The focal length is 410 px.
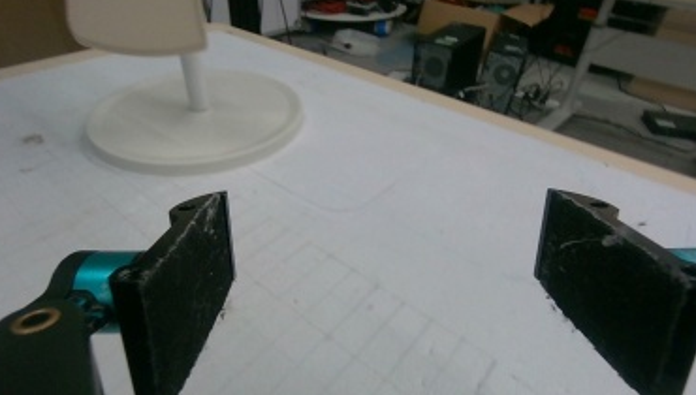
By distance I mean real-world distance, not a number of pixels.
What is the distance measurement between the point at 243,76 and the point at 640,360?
1.566ft

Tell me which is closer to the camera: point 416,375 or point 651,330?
point 651,330

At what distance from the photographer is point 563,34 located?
8.133 ft

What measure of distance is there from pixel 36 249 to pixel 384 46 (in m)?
2.61

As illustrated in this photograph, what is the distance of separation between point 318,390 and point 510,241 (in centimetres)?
17.2

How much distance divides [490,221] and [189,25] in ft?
0.94

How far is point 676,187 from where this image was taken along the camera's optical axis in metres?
0.36

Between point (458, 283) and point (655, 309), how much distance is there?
19.7cm

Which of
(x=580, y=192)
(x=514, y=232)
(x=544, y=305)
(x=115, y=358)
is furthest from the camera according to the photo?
(x=580, y=192)

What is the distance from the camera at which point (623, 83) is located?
224.9 centimetres

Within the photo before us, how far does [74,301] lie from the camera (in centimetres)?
6.6

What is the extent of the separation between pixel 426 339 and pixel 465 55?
166.3 cm

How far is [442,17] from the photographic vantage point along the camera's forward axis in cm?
243.2

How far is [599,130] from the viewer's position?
183.1 centimetres

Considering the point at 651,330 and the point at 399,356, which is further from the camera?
the point at 399,356

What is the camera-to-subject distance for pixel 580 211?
8.8cm

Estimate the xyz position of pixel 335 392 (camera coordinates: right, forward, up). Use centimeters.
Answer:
(-0.6, 20.1, -9.6)

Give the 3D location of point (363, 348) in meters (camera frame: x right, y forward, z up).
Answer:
(0.009, 0.220, -0.082)

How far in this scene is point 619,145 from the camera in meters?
1.73

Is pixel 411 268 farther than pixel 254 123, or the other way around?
pixel 254 123

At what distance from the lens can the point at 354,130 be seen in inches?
16.28

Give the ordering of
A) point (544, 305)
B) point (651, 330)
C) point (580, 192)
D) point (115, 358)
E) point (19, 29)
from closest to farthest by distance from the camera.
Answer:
point (651, 330), point (115, 358), point (544, 305), point (580, 192), point (19, 29)

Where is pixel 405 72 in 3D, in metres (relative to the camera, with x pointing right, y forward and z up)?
(0.316, 2.261, 0.690)
